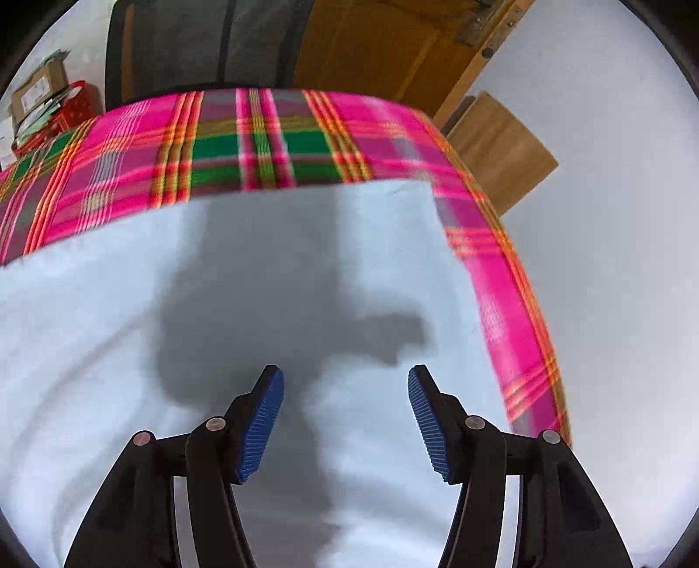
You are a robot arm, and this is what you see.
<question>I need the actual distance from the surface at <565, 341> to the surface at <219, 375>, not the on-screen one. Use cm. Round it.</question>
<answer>The distance is about 90 cm.</answer>
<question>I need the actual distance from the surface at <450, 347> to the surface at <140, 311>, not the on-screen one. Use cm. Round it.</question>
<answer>The distance is about 19 cm.</answer>
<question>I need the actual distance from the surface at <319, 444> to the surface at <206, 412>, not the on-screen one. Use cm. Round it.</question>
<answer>The distance is about 6 cm.</answer>
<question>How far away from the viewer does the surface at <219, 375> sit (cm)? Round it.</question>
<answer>I'd say 12 cm.</answer>
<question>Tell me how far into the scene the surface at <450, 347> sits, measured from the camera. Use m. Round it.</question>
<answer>Somewhere near 0.17 m.</answer>
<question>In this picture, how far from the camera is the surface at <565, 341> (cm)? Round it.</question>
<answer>Estimated at 62 cm.</answer>
